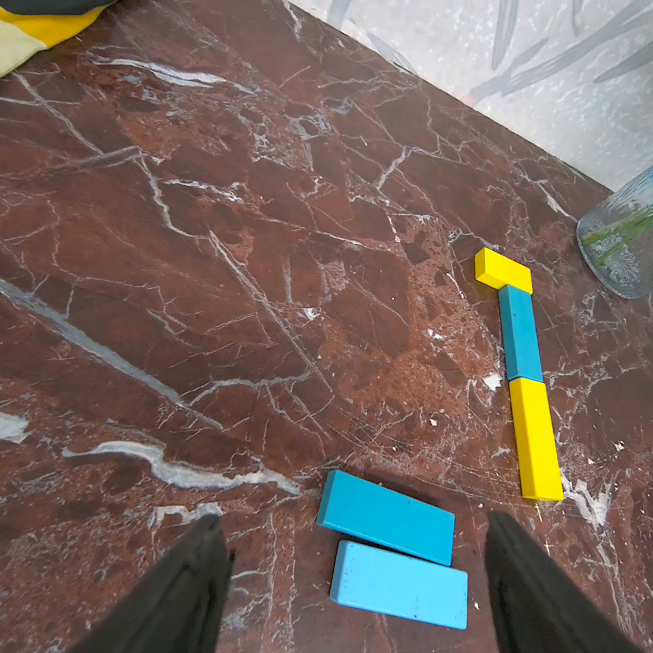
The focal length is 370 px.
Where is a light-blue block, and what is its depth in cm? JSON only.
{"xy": [383, 581], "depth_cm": 21.3}
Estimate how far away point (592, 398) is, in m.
0.374
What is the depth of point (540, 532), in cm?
28.7
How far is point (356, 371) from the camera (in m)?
0.274
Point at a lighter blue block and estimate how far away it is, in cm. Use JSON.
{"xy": [515, 300], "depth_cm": 35.8}
